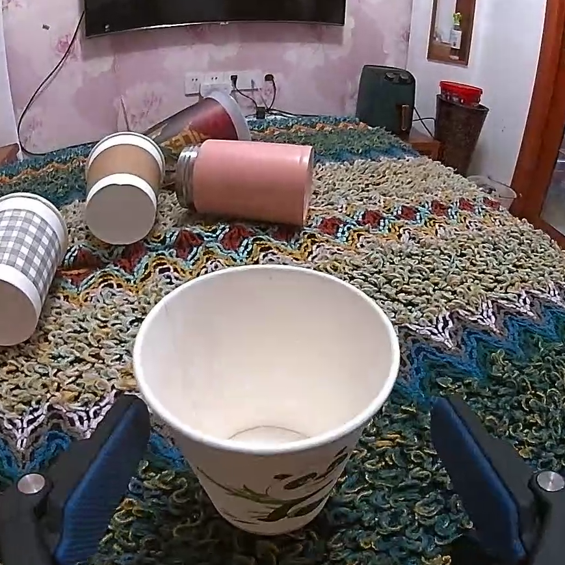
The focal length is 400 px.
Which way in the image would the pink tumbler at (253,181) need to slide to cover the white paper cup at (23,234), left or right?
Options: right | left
left
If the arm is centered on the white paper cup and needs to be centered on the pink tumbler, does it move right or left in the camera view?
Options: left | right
right
